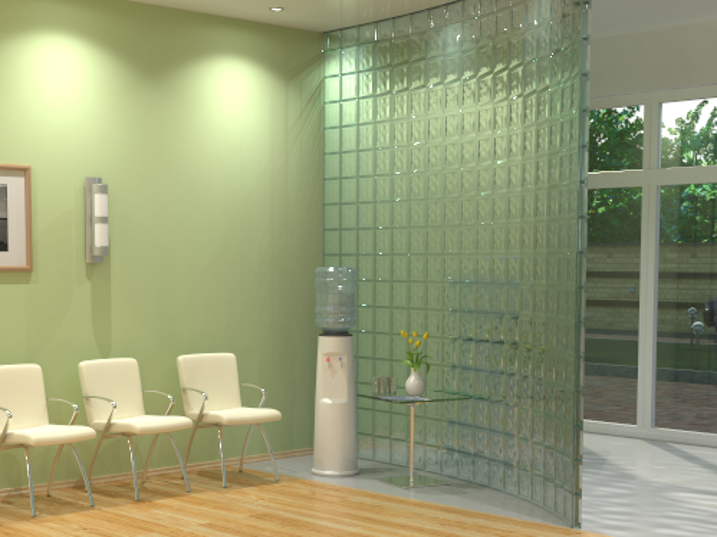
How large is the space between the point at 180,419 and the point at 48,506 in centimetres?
104

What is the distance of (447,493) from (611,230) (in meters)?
3.90

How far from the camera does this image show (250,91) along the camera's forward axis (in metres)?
9.72

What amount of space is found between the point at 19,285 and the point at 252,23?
280 centimetres

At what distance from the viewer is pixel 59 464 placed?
853 cm

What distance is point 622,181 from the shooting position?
11.4 metres

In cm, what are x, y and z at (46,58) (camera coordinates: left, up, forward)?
(206, 139, 848)

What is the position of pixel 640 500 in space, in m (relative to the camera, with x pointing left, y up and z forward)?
(-1.83, -1.51, 8.28)

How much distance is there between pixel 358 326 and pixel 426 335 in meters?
1.24

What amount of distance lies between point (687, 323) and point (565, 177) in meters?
3.79

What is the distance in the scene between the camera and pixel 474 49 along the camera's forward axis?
888cm

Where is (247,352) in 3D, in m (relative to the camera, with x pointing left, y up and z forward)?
(0.85, -0.64, 9.71)

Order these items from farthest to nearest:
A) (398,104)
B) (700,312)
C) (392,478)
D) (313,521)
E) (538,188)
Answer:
(700,312) → (398,104) → (392,478) → (538,188) → (313,521)

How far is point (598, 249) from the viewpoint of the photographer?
11591 mm

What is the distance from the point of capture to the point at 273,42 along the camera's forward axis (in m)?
9.89

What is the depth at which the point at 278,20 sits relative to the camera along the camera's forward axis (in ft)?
31.9

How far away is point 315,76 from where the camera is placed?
10196 mm

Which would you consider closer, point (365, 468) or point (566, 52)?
point (566, 52)

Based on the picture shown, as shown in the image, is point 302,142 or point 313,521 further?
point 302,142

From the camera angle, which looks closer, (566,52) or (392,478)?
(566,52)

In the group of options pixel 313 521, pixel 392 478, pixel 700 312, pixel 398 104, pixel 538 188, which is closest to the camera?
pixel 313 521

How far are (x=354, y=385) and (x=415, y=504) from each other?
4.55 ft

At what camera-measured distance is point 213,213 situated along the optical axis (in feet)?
31.1
